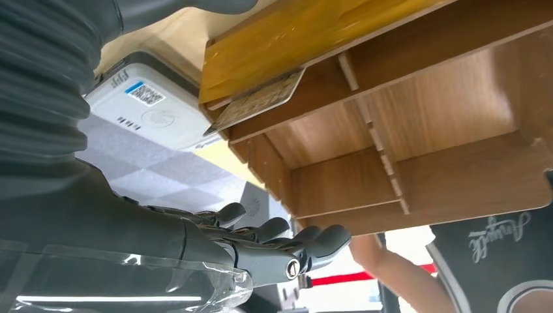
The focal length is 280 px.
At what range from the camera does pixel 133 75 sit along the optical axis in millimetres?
221

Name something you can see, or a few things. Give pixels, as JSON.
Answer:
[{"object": "wooden rack", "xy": [418, 143]}, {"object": "white card reader", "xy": [147, 107]}, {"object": "patterned card", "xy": [257, 102]}]
